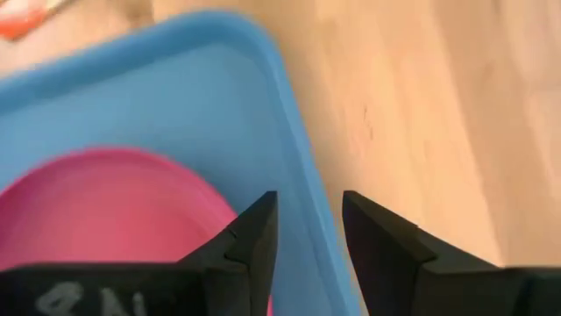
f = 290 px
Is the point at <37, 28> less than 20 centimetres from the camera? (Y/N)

N.

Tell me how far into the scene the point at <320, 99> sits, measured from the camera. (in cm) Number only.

24

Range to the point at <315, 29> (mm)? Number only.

242

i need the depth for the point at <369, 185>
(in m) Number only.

0.23

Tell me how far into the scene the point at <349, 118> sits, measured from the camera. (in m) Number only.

0.23

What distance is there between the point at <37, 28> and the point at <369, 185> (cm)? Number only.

34

